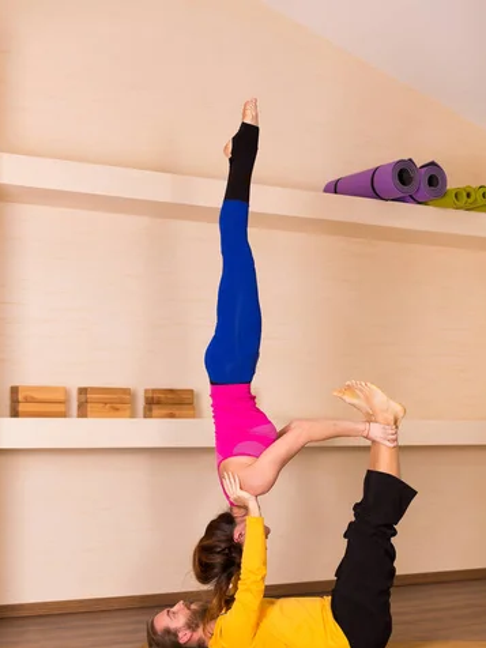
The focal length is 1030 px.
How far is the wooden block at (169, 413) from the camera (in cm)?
485.9
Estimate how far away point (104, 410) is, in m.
4.67
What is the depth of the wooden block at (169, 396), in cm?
486.7
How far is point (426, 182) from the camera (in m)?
5.35
